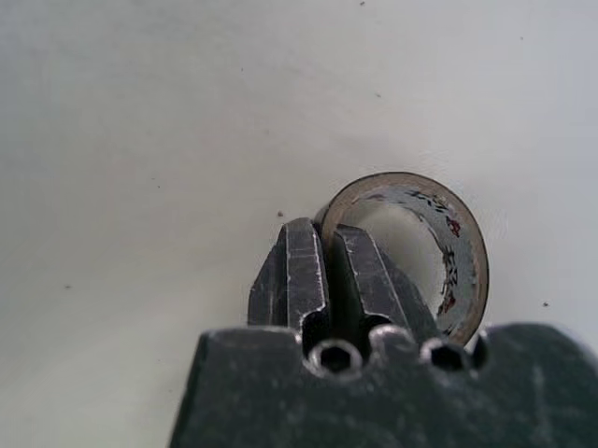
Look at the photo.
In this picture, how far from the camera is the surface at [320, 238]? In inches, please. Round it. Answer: 4 in.
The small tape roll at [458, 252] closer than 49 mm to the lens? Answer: no
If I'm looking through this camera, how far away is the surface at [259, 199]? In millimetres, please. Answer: Somewhere near 116 mm.
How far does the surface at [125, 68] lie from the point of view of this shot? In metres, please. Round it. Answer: Maybe 0.12 m.
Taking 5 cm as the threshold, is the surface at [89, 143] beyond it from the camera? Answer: yes
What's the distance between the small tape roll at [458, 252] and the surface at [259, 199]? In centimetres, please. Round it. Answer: I get 6 cm.
